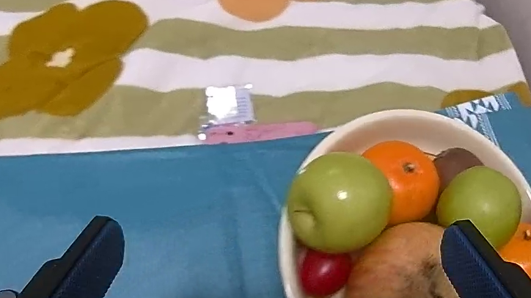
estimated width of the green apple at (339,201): 5.3 cm
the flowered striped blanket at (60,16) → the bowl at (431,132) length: 59.6 cm
